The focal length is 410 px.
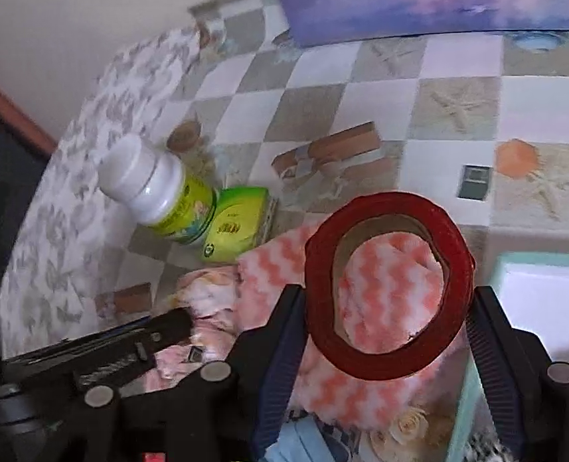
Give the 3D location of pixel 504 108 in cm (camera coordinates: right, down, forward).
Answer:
(15.5, -8.7, 25.0)

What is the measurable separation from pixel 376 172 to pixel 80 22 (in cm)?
73.2

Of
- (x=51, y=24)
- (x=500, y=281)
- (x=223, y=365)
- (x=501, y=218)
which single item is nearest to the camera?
(x=223, y=365)

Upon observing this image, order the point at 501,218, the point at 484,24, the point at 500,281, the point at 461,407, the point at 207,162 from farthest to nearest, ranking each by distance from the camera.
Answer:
the point at 207,162 → the point at 484,24 → the point at 501,218 → the point at 500,281 → the point at 461,407

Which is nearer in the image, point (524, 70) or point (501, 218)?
point (501, 218)

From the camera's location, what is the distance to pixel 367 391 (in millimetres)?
205

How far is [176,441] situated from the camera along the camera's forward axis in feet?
0.214

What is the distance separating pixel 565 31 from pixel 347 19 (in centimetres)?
19.9

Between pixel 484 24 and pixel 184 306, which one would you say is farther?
pixel 484 24

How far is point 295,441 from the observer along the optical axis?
22.5 centimetres

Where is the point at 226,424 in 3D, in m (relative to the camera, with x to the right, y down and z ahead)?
(-0.013, 0.038, 0.075)

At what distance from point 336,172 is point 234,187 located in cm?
8.4

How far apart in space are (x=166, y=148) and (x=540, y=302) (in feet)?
1.304

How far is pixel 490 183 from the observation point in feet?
0.781

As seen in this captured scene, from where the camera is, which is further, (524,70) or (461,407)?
(524,70)

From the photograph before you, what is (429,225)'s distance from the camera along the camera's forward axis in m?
0.117

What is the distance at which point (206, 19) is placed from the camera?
18.84 inches

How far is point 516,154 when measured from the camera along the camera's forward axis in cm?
23.4

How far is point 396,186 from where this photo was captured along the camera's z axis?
10.86 inches

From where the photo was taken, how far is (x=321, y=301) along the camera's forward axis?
0.389 ft

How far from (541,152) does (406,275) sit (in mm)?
129

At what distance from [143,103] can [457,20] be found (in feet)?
1.370

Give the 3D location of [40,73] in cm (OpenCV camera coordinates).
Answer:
(-73.1, -40.8, 95.7)
